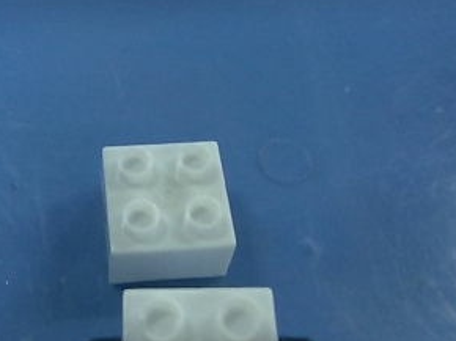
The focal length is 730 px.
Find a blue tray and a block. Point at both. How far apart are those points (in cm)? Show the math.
Blue tray: pixel (386, 3), depth ≈ 26.6 cm
Block: pixel (165, 190), depth ≈ 19.1 cm
Gap in the image plane ≈ 10.2 cm
Depth gap = 26.6 - 19.1 = 7.5 cm
Total distance = sqrt(gap in the image plane^2 + depth gap^2) = sqrt(10.2^2 + 7.5^2) = 12.7 cm
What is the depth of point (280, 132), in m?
0.23
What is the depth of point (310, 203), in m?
0.21
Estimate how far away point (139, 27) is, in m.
0.25
